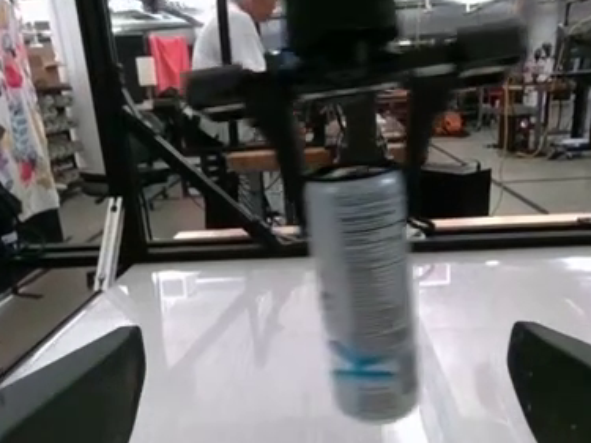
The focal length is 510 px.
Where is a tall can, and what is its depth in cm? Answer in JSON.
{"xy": [355, 194], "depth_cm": 28.1}
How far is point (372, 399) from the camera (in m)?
0.323
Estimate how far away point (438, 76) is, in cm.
26.8
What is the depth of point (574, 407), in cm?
8.8
